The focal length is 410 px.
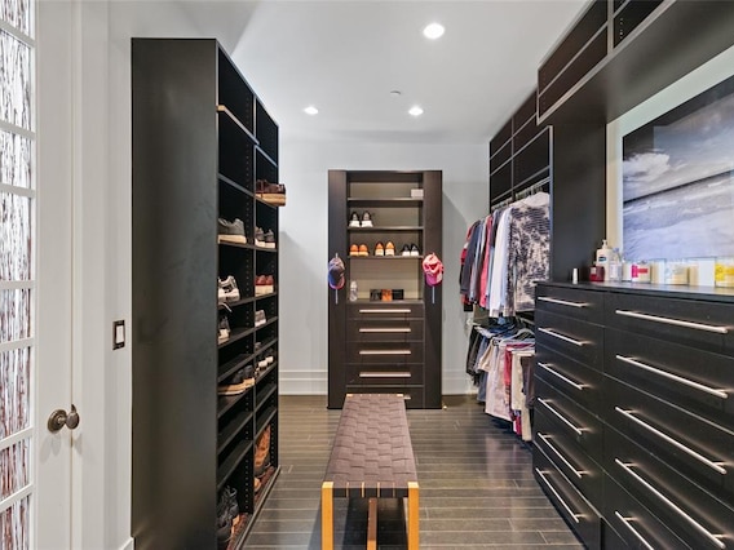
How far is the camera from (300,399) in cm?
441

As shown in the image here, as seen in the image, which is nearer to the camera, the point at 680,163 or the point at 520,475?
the point at 680,163

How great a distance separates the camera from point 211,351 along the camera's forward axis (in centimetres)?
178

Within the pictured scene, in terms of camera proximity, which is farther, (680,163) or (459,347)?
(459,347)

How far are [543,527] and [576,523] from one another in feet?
0.67

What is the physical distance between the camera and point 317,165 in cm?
460

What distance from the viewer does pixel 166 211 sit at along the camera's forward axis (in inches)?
69.6

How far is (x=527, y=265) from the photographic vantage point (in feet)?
10.2

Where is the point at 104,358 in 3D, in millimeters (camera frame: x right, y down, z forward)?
(-977, 310, 1558)

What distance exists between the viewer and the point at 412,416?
3847mm

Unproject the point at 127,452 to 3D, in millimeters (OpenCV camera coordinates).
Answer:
(-1002, 744, 1751)

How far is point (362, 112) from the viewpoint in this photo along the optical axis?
3.70 metres

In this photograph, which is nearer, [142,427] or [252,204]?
[142,427]

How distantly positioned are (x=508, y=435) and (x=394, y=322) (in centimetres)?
144

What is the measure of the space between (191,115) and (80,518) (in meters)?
1.54

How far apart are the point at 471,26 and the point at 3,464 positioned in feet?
9.07

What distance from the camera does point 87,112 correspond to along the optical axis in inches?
56.9

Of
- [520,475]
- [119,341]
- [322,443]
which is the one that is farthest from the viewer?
[322,443]

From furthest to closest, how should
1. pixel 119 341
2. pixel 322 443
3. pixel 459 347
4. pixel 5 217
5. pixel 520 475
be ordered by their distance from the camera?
pixel 459 347
pixel 322 443
pixel 520 475
pixel 119 341
pixel 5 217

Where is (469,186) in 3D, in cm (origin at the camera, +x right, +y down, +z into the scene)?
(117, -100, 459)

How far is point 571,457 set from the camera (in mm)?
2093

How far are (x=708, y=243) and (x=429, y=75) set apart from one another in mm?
2051

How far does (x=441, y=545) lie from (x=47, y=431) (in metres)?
1.76
